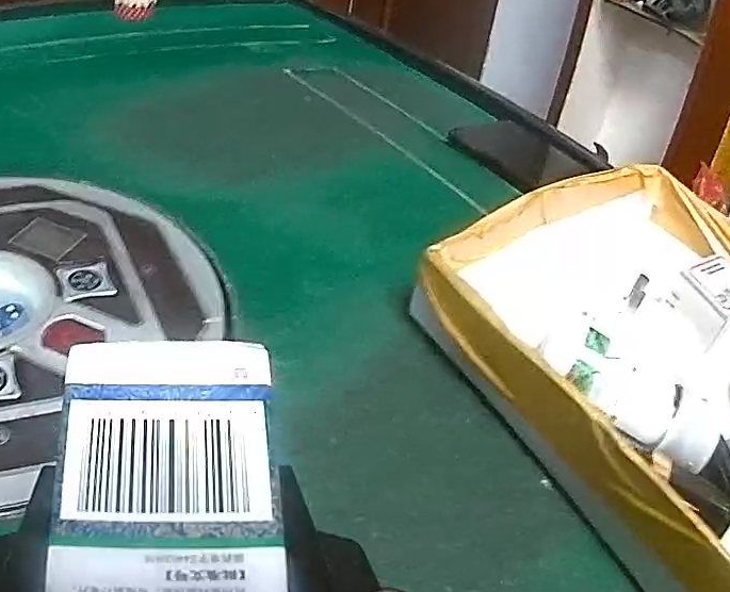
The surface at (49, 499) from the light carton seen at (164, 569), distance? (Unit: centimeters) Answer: approx 2.2 cm
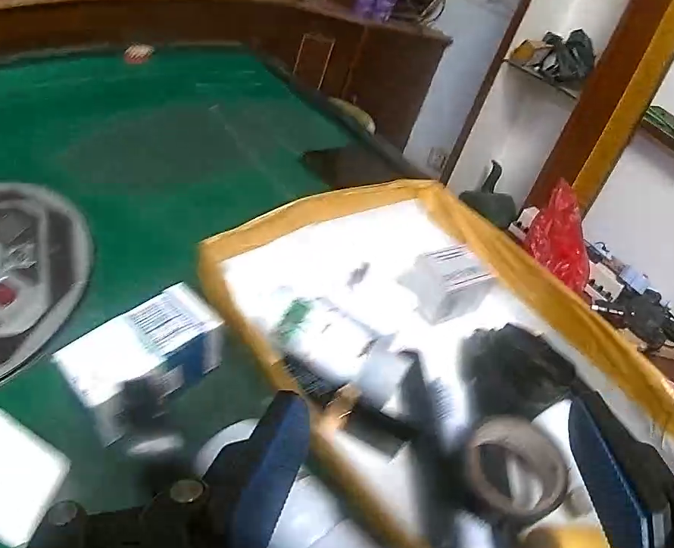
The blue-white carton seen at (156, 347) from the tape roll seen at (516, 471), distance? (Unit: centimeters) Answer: approx 18.3 cm
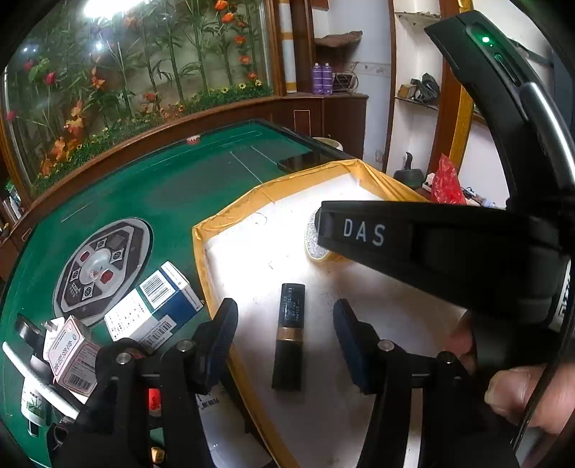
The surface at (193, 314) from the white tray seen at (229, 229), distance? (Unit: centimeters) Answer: approx 8.2 cm
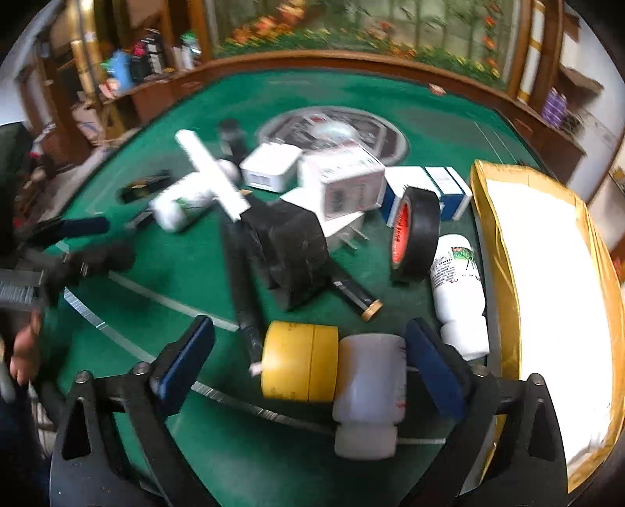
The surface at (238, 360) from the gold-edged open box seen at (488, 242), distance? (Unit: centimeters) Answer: approx 18.9 cm
